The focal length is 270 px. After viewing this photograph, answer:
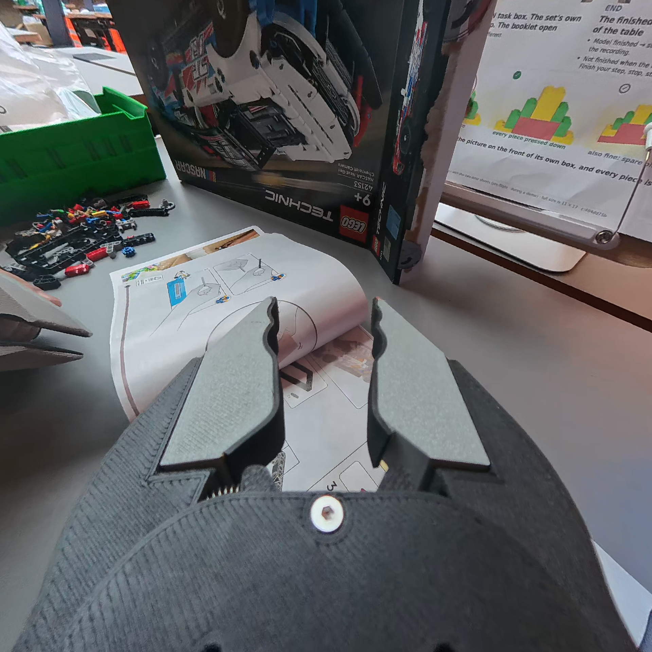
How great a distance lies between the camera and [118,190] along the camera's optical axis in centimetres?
45.9

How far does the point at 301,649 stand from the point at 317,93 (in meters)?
0.358

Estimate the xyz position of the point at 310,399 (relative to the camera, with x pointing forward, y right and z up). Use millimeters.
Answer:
(219, -12, -59)

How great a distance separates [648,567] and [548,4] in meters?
0.437

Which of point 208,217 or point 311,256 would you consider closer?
point 311,256

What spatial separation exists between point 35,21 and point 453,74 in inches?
324.56

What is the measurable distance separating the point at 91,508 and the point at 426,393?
81 mm

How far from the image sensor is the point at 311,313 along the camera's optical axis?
0.732ft

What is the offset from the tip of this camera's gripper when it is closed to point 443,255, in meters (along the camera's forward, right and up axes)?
(0.198, 0.151, 0.076)

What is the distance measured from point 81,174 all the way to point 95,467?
0.447 metres

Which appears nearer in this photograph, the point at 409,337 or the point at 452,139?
the point at 409,337

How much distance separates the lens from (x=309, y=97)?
27.5 cm

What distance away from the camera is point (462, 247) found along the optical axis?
0.364 meters

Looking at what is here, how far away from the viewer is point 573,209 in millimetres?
260

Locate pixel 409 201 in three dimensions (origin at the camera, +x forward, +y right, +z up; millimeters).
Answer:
(242, 74, 110)

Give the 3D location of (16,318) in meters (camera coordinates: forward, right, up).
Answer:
(0.163, -0.185, 0.004)

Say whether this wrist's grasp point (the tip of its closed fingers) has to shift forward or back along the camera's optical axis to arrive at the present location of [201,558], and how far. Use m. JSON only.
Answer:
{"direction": "back", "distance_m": 0.109}

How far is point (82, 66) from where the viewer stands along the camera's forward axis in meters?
0.856

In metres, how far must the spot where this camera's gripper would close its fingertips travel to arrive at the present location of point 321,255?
0.129

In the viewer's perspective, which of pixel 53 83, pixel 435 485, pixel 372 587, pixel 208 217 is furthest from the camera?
pixel 53 83

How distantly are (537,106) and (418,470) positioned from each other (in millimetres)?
366

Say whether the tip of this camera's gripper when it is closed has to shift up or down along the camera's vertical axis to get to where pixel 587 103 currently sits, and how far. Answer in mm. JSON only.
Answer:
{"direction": "up", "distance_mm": 186}

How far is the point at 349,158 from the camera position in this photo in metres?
0.293

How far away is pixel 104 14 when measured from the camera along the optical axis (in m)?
3.233

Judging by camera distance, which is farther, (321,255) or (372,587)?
(321,255)

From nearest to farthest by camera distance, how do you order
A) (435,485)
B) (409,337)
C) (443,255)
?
(435,485) → (409,337) → (443,255)

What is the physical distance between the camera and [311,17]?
0.231 meters
